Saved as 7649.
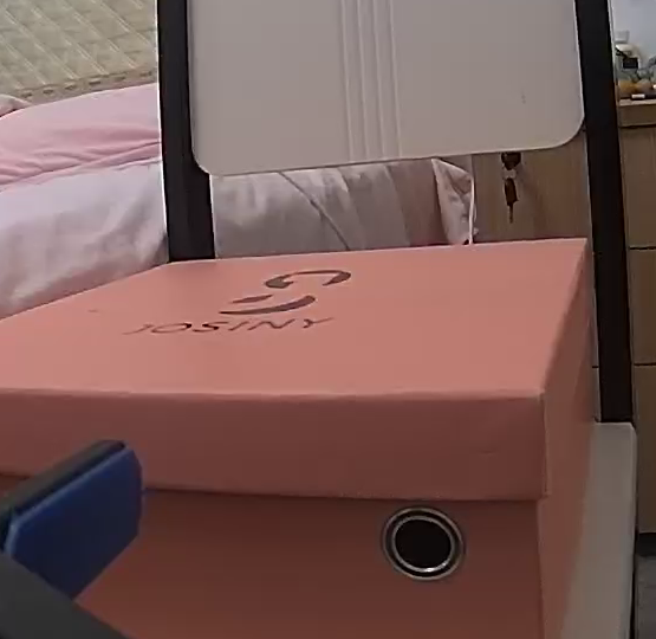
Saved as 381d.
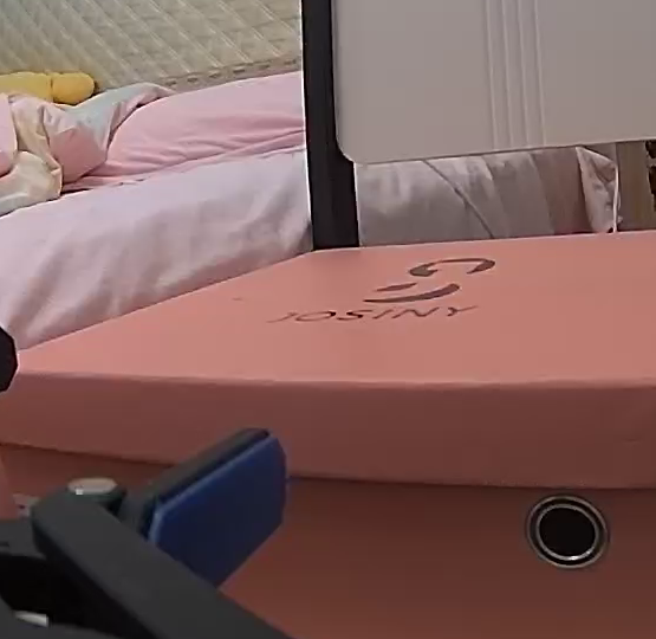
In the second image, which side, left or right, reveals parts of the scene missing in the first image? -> left
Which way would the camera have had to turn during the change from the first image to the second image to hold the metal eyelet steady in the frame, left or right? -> right
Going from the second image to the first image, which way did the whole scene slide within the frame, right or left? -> left
